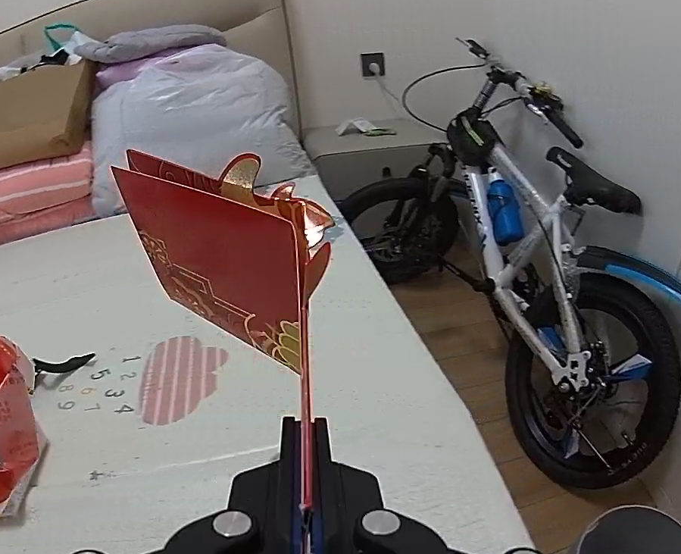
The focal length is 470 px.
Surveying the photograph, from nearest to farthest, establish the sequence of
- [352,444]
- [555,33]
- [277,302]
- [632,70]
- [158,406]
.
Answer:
[277,302] < [352,444] < [158,406] < [632,70] < [555,33]

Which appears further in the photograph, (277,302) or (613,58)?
(613,58)

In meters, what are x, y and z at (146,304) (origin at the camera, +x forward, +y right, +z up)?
(0.660, -0.291, -0.038)

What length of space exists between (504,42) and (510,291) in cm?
69.8

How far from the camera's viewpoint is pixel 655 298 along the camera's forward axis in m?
0.767

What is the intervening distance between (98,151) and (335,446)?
92.5 centimetres

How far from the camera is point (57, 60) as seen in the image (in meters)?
1.066

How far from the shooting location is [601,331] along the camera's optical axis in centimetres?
88.6

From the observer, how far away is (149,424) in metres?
0.446

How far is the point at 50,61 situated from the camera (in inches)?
42.51

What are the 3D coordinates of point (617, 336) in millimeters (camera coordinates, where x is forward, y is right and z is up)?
(831, 571, -108)

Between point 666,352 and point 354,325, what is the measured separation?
1.892 feet

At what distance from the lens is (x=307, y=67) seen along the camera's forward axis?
152.9 cm

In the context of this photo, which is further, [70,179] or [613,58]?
[70,179]

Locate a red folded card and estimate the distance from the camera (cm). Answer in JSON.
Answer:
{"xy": [226, 259], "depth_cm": 16.1}

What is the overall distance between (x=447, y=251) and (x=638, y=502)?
3.094 feet

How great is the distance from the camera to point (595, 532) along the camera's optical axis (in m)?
0.530

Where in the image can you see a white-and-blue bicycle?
[545, 282]

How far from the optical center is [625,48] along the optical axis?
70.8cm
